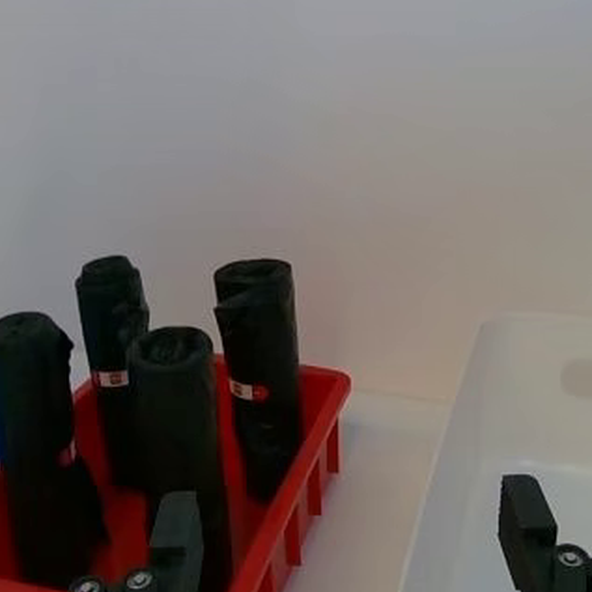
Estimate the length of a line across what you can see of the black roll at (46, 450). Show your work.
Physical span ≈ 3.7 cm
Opposite edges: (0, 459), (73, 445)
Span in the image = sqrt((73 - 0)^2 + (459 - 445)^2) = 74 px
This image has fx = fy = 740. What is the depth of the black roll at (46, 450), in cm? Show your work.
Depth = focal length * physical span / span in the image = 740 * 3.7 / 74 = 37.0 cm
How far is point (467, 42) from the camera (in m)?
0.500
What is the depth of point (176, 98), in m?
0.576
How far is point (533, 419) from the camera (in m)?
0.508
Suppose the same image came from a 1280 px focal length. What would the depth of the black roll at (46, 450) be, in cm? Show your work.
Depth = focal length * physical span / span in the image = 1280 * 3.7 / 74 = 64.0 cm
